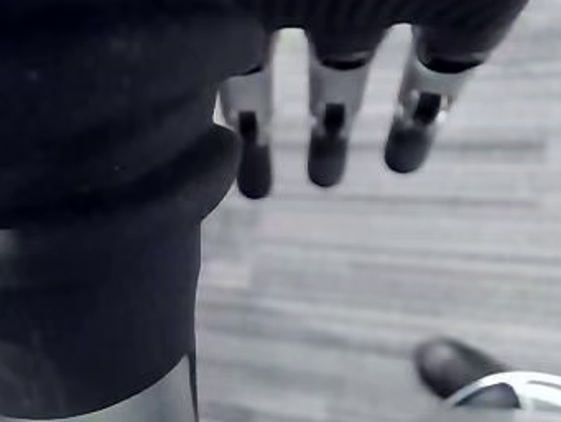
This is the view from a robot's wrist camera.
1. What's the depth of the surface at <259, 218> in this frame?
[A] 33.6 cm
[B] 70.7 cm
B
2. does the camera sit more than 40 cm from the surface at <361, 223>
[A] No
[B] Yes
B
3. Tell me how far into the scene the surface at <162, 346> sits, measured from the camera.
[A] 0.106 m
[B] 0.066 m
B
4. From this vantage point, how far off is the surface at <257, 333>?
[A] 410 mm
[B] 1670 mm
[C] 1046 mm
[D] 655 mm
D
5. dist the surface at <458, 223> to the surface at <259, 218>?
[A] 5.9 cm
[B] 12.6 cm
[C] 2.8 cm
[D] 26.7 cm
D
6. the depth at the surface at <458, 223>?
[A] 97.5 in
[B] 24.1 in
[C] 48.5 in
B
